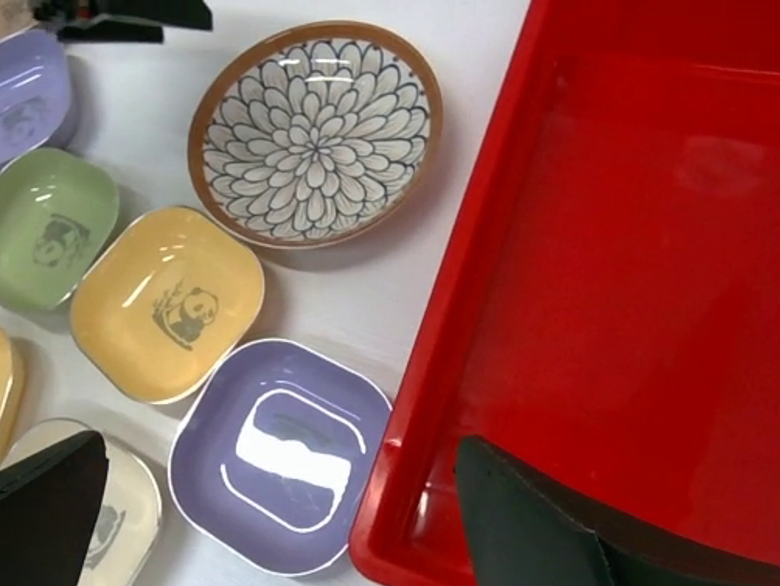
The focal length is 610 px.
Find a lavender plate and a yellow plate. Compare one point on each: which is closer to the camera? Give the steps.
Lavender plate: at (278, 439), depth: about 44.6 cm
Yellow plate: at (171, 296), depth: about 50.2 cm
Compare the depths: 44.6 < 50.2
Closer to the camera: lavender plate
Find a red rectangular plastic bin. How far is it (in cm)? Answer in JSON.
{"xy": [603, 330], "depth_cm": 40.7}
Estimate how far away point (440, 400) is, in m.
0.400
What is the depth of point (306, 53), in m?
0.510
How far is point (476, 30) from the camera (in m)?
0.500
